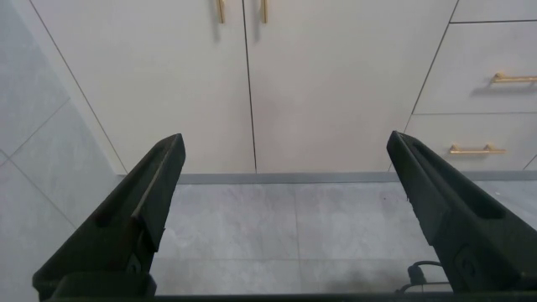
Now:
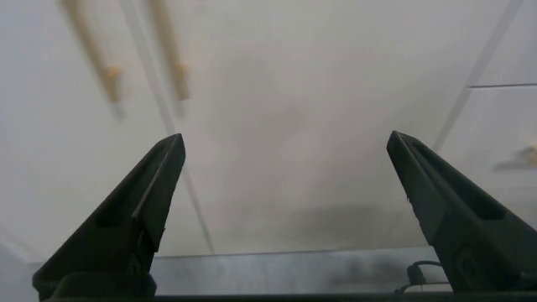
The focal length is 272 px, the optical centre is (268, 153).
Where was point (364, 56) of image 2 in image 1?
[377, 0]
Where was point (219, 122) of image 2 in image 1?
[285, 44]
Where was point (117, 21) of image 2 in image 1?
out of view
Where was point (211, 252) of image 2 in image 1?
[255, 171]
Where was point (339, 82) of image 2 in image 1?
[361, 18]
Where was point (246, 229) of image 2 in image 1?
[286, 144]
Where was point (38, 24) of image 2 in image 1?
out of view
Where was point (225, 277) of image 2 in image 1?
[262, 197]
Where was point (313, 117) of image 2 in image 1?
[344, 44]
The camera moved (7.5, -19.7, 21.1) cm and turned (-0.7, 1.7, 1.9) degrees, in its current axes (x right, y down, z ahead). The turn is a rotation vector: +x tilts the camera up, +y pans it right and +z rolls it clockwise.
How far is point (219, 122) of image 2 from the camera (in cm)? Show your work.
Same point in image 1: (285, 44)
Lens distortion: small
Corrected for the turn = (285, 44) rotated by (0.7, -1.7, -1.9) degrees = (273, 40)
Parallax in y = 40 - 122 = -82 px
Pixels from centre = 40 - 153 = -113 px
Depth = (focal length * move down - pixels from centre * move ahead) / parallax = (272 * (-19.7) - (-113) * 21.1) / (-82) = (-5358.4 - (-2384.3)) / (-82) = -2974.1 / (-82) = 36.3 cm
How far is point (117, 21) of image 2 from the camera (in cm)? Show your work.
Same point in image 1: out of view, so can't triangulate
Depth by eye ~ 26.3 cm
